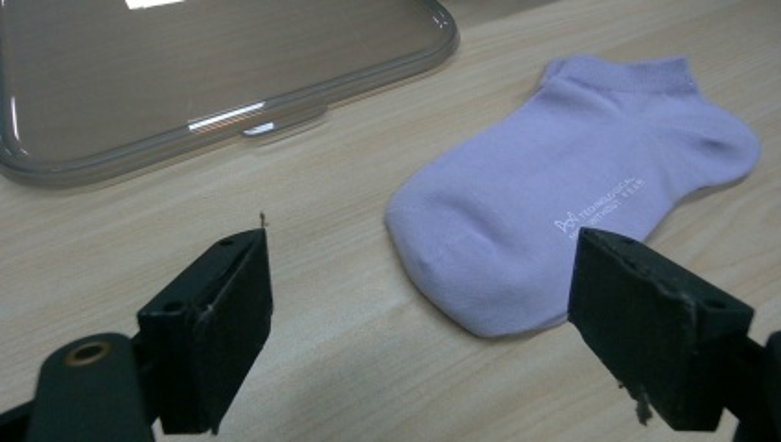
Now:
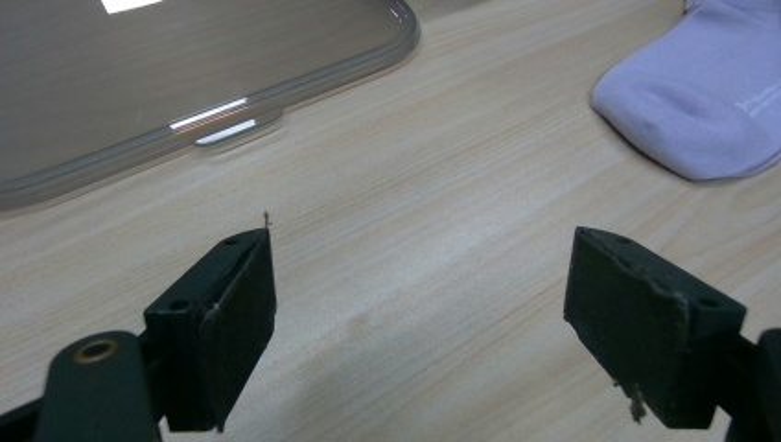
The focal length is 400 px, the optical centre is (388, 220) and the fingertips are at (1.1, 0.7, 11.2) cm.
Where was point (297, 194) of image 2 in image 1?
[340, 187]
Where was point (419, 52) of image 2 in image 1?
[457, 58]
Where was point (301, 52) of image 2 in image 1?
[342, 53]
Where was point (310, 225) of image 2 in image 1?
[351, 217]
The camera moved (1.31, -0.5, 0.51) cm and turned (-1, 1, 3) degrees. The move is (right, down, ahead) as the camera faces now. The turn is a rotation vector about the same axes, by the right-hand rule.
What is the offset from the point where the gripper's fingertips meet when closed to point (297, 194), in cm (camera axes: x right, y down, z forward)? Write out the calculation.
Match in image 1: (340, 187)
Lens distortion: small
Without the rotation = (340, 187) rotated by (1, -1, -3) degrees = (331, 183)
Disparity in x = 331 - 297 = 34 px
Pixels from centre = 331 - 388 = -57 px
Depth = (focal length * move right - pixels from centre * move ahead) / disparity = (400 * 1.31 - (-57) * 0.51) / 34 = (524 - (-29.07)) / 34 = 553.07 / 34 = 16.3 cm
Right of the camera = (x - centre x) * depth / focal length = (297 - 388) * 16.3 / 400 = -3.7 cm
Down from the camera = (y - centre y) * depth / focal length = (194 - 220) * 16.3 / 400 = -1.1 cm
From the fingertips = (right, down, depth) - fingertips = (-3.7, -1.1, 16.3) - (1.1, 0.7, 11.2) = (-4.8, -1.8, 5.1) cm
Would the fingertips close on that exact spot? no
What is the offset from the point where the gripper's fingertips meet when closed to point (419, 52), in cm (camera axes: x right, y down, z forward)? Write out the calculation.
Match in image 1: (457, 58)
Lens distortion: small
Without the rotation = (457, 58) rotated by (1, -1, -3) degrees = (442, 47)
Disparity in x = 442 - 419 = 23 px
Pixels from centre = 442 - 388 = 54 px
Depth = (focal length * move right - pixels from centre * move ahead) / disparity = (400 * 1.31 - 54 * 0.51) / 23 = (524 - 27.54) / 23 = 496.46 / 23 = 21.6 cm
Right of the camera = (x - centre x) * depth / focal length = (419 - 388) * 21.6 / 400 = 1.7 cm
Down from the camera = (y - centre y) * depth / focal length = (52 - 220) * 21.6 / 400 = -9.1 cm
From the fingertips = (right, down, depth) - fingertips = (1.7, -9.1, 21.6) - (1.1, 0.7, 11.2) = (0.6, -9.8, 10.4) cm
Would the fingertips close on that exact spot? no
